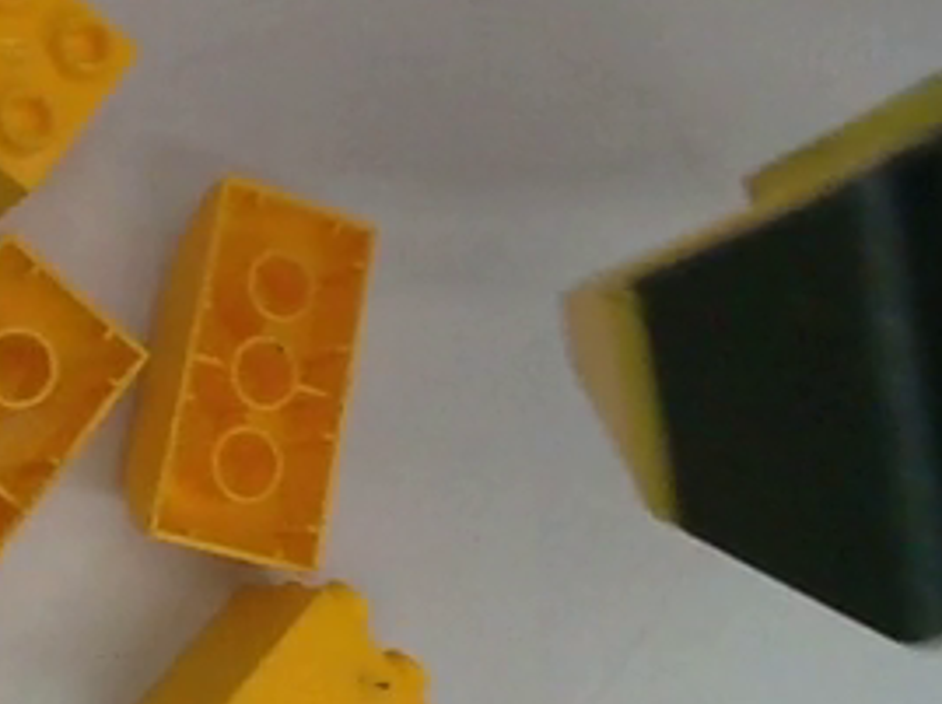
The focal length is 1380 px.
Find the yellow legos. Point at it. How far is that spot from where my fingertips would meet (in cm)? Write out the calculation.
Where the fingertips would meet: pixel (308, 689), depth ≈ 9.4 cm
Yellow legos: pixel (250, 376), depth ≈ 24.3 cm
Ahead = object depth - fingertip depth = 24.3 - 9.4 = 14.9 cm
Right of the fingertips ≈ -0.8 cm
Down from the fingertips ≈ 0.0 cm
Total distance = √(ahead² + right² + down²) = √(14.9² + (-0.8)² + 0.0²) = 14.9 cm
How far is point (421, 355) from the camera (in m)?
0.279
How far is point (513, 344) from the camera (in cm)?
29.0
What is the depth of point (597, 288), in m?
0.192
